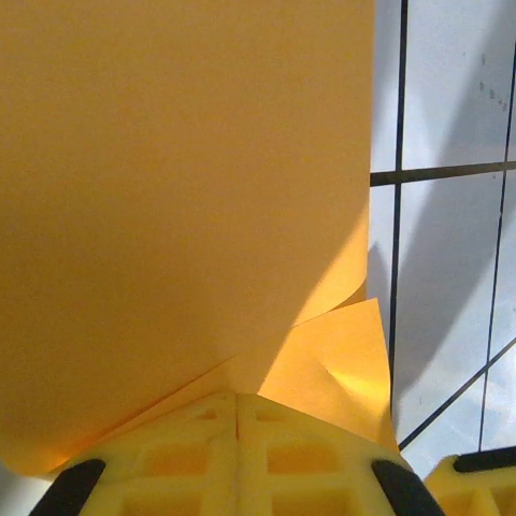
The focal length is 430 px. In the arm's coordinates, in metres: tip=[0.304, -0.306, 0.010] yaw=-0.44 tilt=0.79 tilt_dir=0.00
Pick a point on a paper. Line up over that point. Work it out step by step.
Paper: at (139, 172)
Where the gripper would land: (226, 412)
Gap right in the image ≈ -0.021 m
Gap up in the image ≈ 0.052 m
Image right, in the arm's axes = (cos(yaw), sin(yaw)) = (cos(-0.44), sin(-0.44)) = (0.905, -0.426)
Image up, in the arm's axes = (-sin(yaw), cos(yaw)) = (0.426, 0.905)
Move = gap right × image right + gap up × image up = -0.021 × (0.905, -0.426) + 0.052 × (0.426, 0.905) = (0.003, 0.056) m
Target = tip + move = (0.304, -0.306) + (0.003, 0.056) = (0.307, -0.250) m
Distance to move = √(0.003² + 0.056²) = 0.056 m
Lined up already (within 0.02 m)? 0.056 ≥ 0.02, so no
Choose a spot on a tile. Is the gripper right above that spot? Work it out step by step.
Tile: at (449, 215)
Where the gripper would land: (226, 412)
Gap right in the image ≈ 0.111 m
Gap up in the image ≈ 0.040 m
Image right, in the arm's axes = (cos(yaw), sin(yaw)) = (cos(-0.44), sin(-0.44)) = (0.905, -0.426)
Image up, in the arm's axes = (-sin(yaw), cos(yaw)) = (0.426, 0.905)
Move = gap right × image right + gap up × image up = 0.111 × (0.905, -0.426) + 0.040 × (0.426, 0.905) = (0.117, -0.011) m
Target = tip + move = (0.304, -0.306) + (0.117, -0.011) = (0.421, -0.317) m
Distance to move = √(0.117² + (-0.011)²) = 0.118 m
Lined up (within 0.02 m)? 0.118 ≥ 0.02, so no
